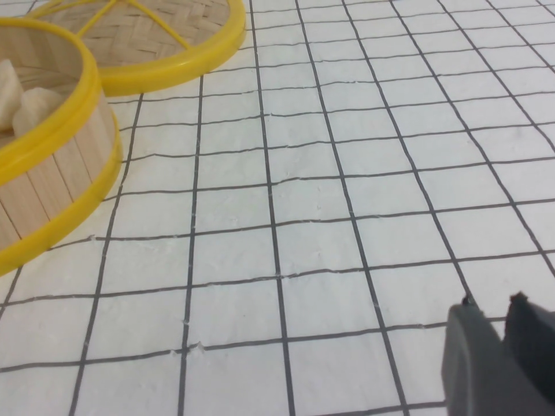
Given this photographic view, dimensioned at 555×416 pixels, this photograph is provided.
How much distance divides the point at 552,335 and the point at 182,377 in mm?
182

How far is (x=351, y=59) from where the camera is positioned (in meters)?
0.45

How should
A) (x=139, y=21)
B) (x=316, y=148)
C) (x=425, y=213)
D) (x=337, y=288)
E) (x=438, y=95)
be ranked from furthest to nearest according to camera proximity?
(x=139, y=21)
(x=438, y=95)
(x=316, y=148)
(x=425, y=213)
(x=337, y=288)

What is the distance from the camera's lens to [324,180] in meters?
0.34

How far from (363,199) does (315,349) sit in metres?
0.11

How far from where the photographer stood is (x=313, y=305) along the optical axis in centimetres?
26.4

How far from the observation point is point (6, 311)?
27.5 centimetres

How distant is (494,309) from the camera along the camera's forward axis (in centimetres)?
25.5

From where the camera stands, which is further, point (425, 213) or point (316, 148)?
point (316, 148)

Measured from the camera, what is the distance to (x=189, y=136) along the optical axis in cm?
38.4

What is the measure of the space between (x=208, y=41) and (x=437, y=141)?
21.8cm

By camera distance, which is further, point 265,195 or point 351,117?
point 351,117

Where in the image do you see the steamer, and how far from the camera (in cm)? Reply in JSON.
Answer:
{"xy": [10, 196], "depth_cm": 27.7}

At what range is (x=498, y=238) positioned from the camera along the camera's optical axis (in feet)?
0.95

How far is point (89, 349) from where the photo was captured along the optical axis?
254 mm

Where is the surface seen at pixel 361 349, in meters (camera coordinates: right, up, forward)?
(0.039, -0.066, 0.244)

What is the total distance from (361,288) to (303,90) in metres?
0.20

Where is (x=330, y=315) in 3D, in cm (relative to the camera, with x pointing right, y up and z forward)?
(2.7, -5.3, 25.9)
